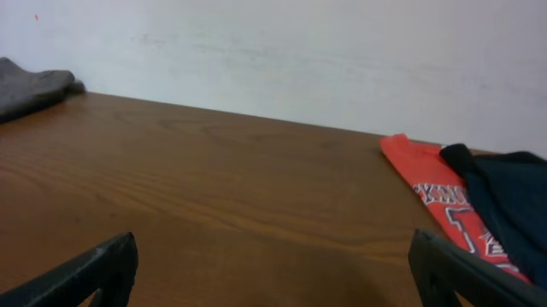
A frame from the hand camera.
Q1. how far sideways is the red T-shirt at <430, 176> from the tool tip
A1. Around 262 mm right.

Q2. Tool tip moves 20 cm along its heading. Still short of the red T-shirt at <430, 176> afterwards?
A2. yes

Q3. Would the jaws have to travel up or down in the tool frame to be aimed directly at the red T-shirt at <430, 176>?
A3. It's down in the gripper's frame.

